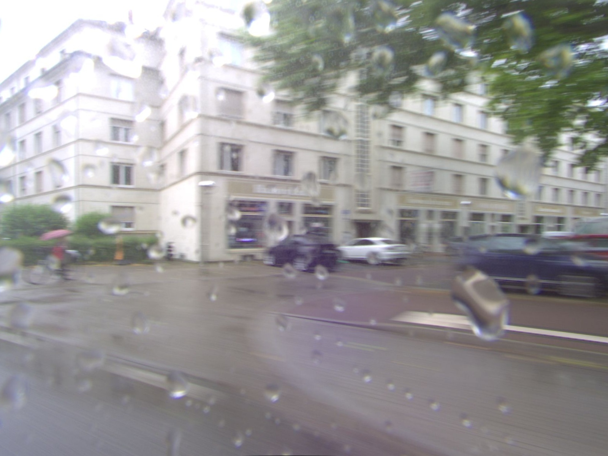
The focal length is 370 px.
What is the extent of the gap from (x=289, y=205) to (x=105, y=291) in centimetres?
1490

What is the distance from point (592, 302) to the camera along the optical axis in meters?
7.92

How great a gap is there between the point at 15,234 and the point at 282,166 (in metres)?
15.7

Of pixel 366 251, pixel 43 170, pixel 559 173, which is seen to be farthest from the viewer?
pixel 559 173

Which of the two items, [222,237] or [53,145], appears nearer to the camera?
[222,237]

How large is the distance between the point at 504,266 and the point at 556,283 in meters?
1.13

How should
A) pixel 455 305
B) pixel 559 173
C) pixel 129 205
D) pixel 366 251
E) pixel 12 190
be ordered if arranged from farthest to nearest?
pixel 559 173, pixel 12 190, pixel 129 205, pixel 366 251, pixel 455 305

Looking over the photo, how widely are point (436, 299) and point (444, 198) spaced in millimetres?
25389

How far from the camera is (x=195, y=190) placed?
67.7 feet

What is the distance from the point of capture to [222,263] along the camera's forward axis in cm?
2038

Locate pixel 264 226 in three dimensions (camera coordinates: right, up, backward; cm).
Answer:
(-245, 11, -2267)

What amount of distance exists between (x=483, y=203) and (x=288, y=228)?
68.7ft

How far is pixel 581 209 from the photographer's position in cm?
4667

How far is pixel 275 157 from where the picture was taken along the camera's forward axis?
77.7 feet

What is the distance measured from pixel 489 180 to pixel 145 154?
99.5 feet

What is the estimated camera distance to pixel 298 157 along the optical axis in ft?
78.5

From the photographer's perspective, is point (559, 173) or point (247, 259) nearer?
point (247, 259)

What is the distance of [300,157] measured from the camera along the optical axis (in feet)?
78.7

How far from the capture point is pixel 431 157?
31088 millimetres

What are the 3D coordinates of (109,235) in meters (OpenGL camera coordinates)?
(-10.69, -0.40, -20.05)

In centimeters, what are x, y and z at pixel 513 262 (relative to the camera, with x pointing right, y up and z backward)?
(514, -83, -940)

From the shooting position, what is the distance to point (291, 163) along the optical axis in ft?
79.5

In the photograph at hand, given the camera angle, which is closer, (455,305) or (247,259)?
(455,305)
